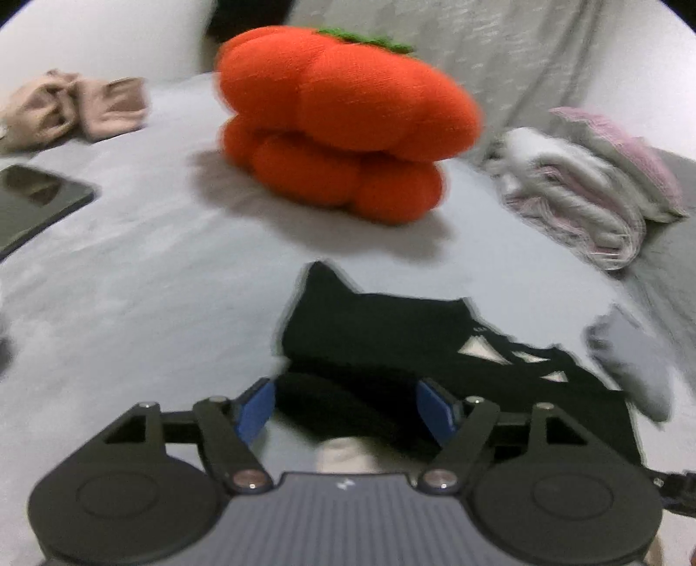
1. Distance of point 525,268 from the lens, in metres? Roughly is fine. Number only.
0.51
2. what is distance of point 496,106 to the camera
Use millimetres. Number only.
1743
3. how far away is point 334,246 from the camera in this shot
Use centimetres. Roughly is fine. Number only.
34
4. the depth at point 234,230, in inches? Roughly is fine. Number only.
12
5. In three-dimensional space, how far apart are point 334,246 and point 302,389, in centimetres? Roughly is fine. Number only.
20
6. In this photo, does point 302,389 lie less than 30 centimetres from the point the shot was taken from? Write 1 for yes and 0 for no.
1
